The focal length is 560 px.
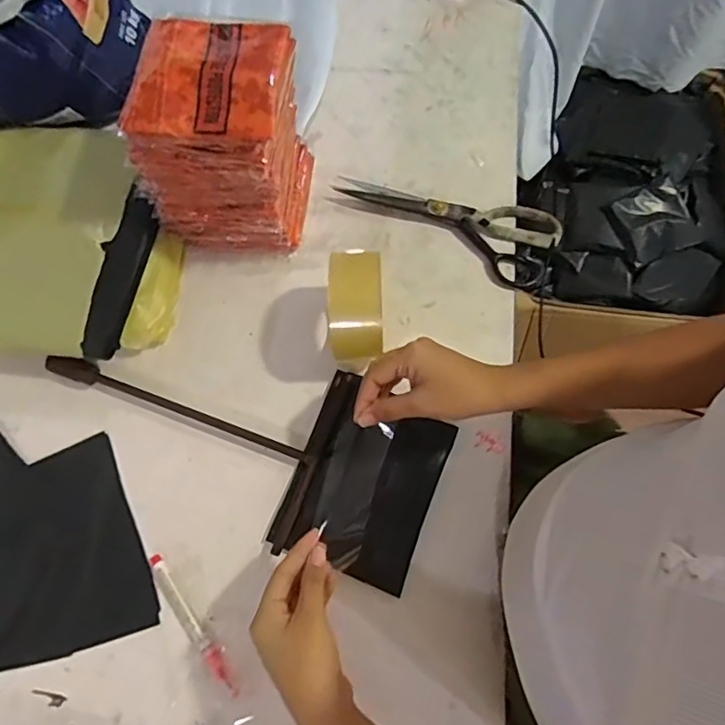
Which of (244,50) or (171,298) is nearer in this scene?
(244,50)

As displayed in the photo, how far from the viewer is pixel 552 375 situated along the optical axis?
1.398ft

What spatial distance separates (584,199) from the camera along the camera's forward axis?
3.411ft

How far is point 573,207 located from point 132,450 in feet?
2.872

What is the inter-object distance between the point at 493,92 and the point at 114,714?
76.5 centimetres

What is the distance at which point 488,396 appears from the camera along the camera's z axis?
0.434 m

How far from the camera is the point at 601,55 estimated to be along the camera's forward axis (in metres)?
1.139

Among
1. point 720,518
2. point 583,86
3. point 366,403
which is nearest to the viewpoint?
point 720,518

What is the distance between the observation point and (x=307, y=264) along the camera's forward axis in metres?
0.615

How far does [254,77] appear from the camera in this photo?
46.7 centimetres

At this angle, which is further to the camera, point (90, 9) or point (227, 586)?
point (90, 9)

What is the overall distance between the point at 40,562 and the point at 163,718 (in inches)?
7.12

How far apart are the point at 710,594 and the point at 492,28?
0.701m

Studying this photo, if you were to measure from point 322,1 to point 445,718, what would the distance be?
0.840 metres

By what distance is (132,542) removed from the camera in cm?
52.7

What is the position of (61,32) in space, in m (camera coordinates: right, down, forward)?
(-0.300, -0.328, 0.557)

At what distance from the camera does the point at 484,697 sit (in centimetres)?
47.4

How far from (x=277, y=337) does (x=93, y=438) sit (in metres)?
0.209

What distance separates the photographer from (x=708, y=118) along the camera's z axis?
1156mm

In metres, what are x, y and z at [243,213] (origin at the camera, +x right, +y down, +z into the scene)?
(-0.118, -0.147, 0.555)

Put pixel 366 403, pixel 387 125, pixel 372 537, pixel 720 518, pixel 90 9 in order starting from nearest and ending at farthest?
1. pixel 720 518
2. pixel 366 403
3. pixel 372 537
4. pixel 90 9
5. pixel 387 125

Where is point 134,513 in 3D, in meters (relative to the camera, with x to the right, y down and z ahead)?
(-0.219, 0.145, 0.537)

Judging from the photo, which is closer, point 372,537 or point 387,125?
point 372,537
